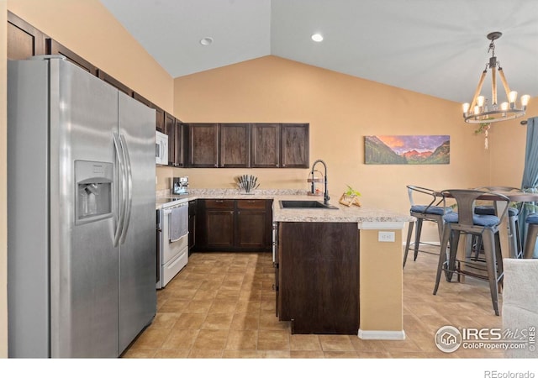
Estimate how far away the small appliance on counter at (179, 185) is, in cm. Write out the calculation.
Opposite edges: (180, 177), (180, 194)
Real size ≈ 30.6 cm
Size in pixels = 194 - 177 = 17 px
Focal length ≈ 290 px
Distance from the camera = focal length × real size / size in pixels = 290 × 30.6 / 17 = 522.0 cm
